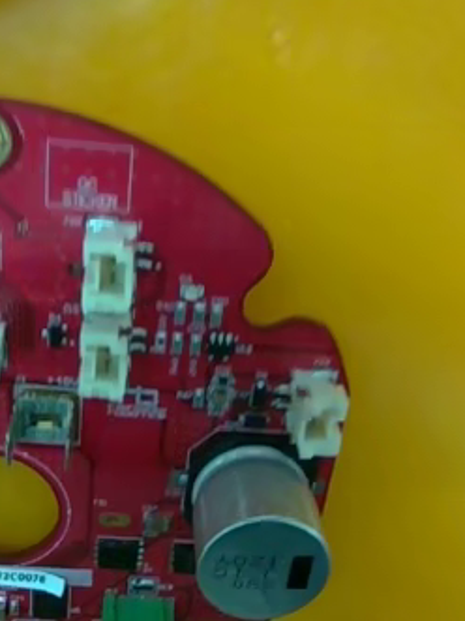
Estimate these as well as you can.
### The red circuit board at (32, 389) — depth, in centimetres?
9.1 cm.

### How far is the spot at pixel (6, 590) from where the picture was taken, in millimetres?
104 mm.

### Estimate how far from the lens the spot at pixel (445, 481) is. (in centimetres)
11.2 cm.

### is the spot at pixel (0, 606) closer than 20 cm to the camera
Yes.

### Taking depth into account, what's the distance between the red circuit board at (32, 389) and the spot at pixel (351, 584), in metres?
0.060 m.

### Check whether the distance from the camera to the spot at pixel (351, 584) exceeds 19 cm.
No.

